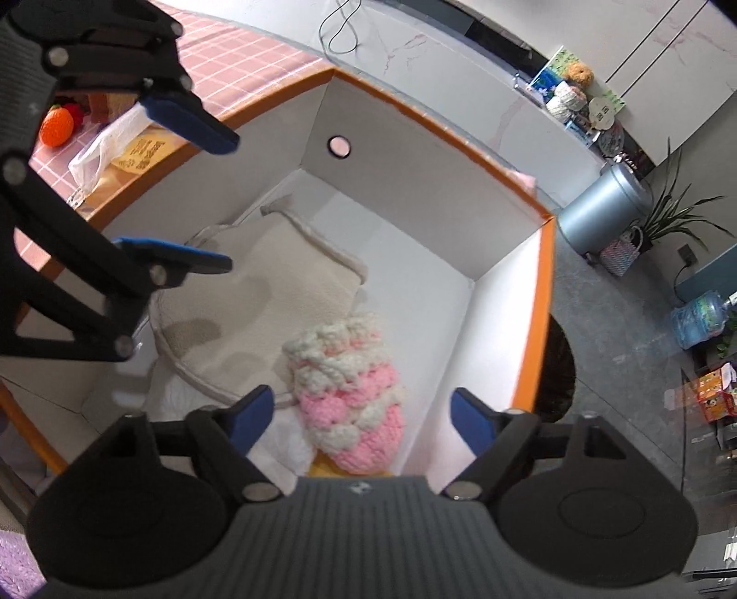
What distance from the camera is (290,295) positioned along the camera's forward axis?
0.23 metres

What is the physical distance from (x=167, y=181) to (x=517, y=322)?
0.21m

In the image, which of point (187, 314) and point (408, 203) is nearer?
point (187, 314)

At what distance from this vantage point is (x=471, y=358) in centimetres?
23.6

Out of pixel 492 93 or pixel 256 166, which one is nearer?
pixel 256 166

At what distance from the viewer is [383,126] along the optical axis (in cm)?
24.0

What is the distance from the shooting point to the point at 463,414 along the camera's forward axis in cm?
11.8

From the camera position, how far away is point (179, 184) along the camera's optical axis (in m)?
0.16

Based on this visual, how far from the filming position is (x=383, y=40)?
42.97 inches

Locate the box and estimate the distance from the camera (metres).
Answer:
(536,295), 0.192 metres

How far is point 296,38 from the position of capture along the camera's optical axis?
1.19 meters

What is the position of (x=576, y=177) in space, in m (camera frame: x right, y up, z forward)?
(0.908, 0.562, 1.184)

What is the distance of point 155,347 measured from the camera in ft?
0.66

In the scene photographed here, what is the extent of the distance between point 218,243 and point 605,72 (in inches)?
65.24

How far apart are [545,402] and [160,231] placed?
636 mm

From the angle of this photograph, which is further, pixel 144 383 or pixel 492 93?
pixel 492 93

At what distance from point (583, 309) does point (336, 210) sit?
112.3cm

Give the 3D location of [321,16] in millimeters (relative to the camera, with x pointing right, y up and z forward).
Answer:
(-177, 1255, 1072)
